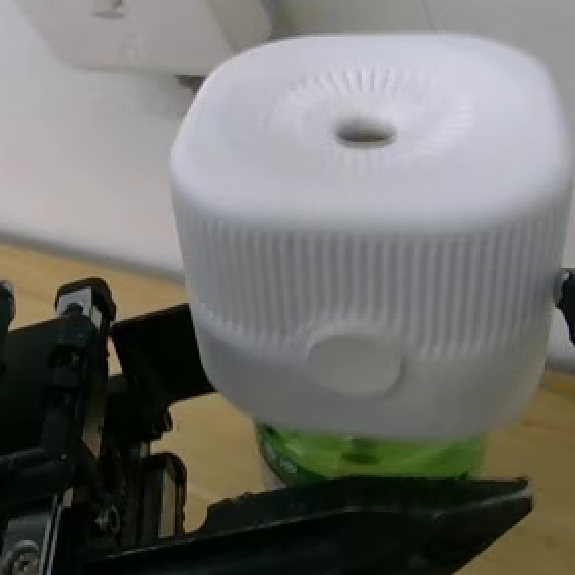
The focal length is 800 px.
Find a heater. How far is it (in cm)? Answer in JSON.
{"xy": [374, 222], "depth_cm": 8.9}
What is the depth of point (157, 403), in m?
0.174
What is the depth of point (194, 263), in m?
0.102
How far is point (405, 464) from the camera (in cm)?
11.5
